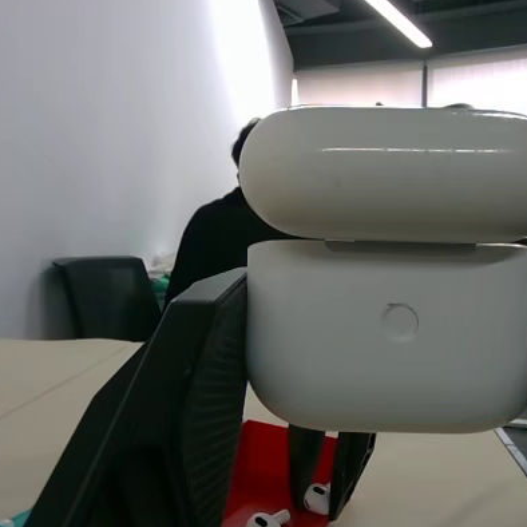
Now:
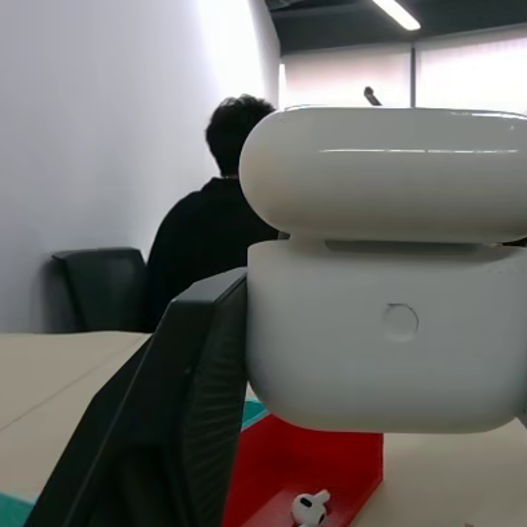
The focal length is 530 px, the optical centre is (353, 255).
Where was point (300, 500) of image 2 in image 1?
[255, 520]
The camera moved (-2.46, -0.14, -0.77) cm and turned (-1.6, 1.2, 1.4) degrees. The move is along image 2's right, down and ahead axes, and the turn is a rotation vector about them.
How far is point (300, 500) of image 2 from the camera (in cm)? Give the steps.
Same point in image 1: (255, 520)
Lens distortion: small
Corrected for the turn = (255, 520) rotated by (1.6, -1.2, -1.4) degrees = (251, 505)
Shift in x = 251 - 300 = -49 px
Pixels from centre = 251 - 353 = -102 px
Depth = (focal length * move right - pixels from centre * move ahead) / shift = (530 * (-2.46) - (-102) * (-0.77)) / (-49) = (-1303.8 - 78.54) / (-49) = -1382.34 / (-49) = 28.2 cm
